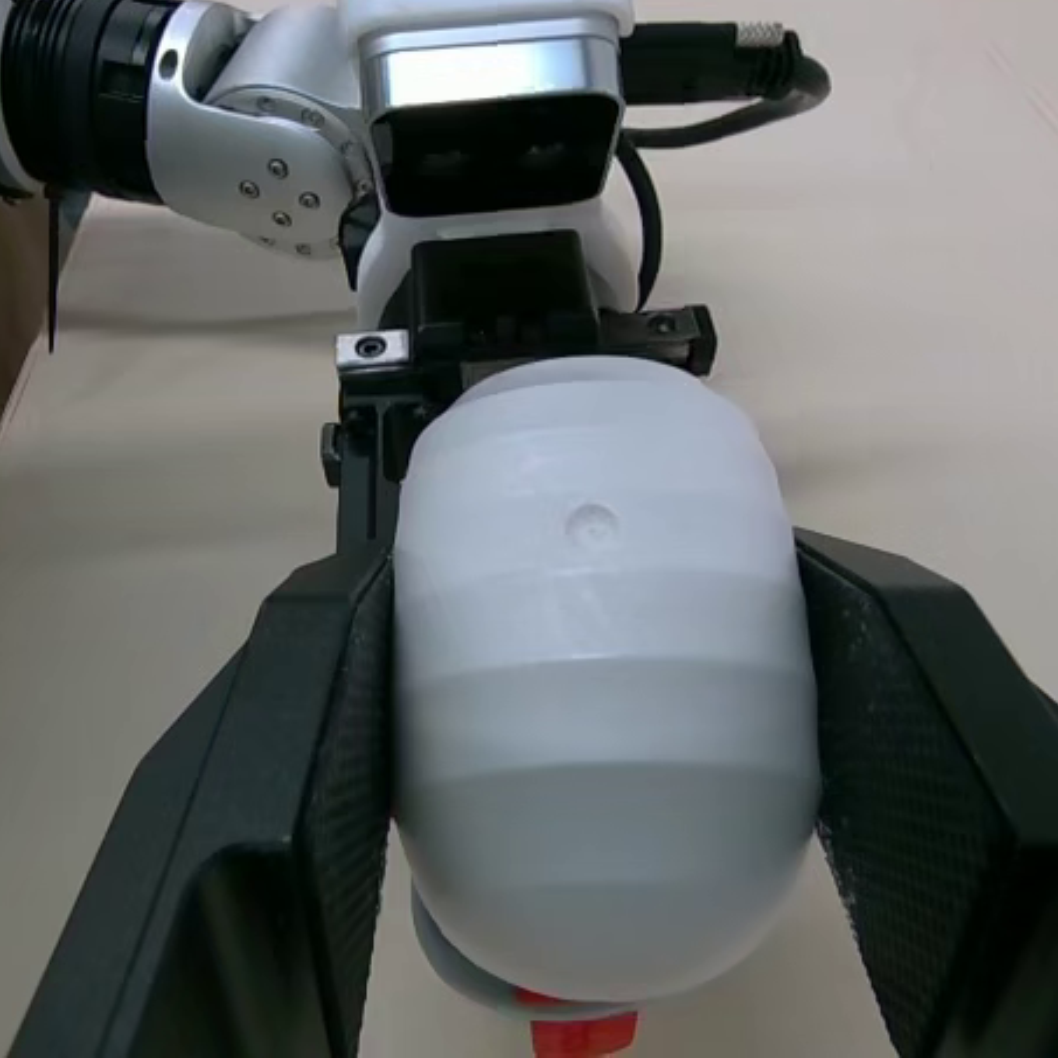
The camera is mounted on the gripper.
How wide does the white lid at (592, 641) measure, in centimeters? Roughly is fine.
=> About 4 centimeters.
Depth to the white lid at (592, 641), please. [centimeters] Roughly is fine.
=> About 8 centimeters.
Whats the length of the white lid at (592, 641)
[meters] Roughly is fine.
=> About 0.06 meters.
